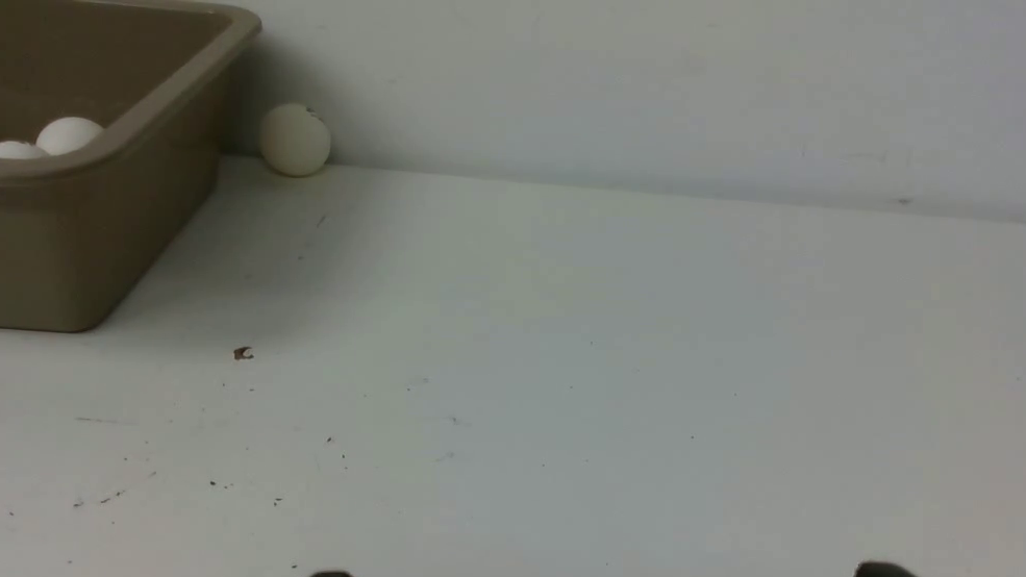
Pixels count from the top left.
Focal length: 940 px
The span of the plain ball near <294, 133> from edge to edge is 0.040 meters.
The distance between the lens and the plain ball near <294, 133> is 0.546 meters.
